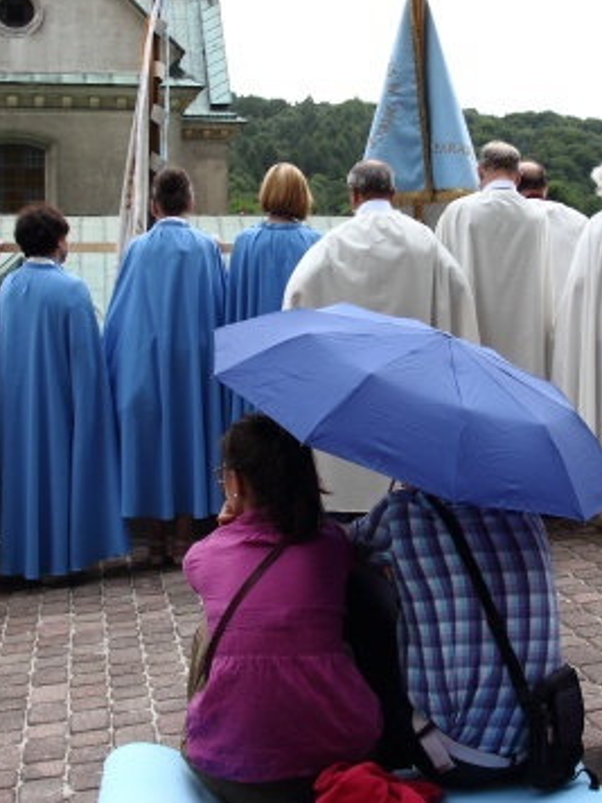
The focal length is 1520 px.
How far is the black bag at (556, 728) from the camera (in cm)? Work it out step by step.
Edges: (555, 670), (557, 790)
True size ≈ 32.3 cm
Size in the image = √((557 − 555)² + (790 − 670)²) = 120 px
Distance = focal length × true size / size in the image = 1520 × 32.3 / 120 = 409.1 cm
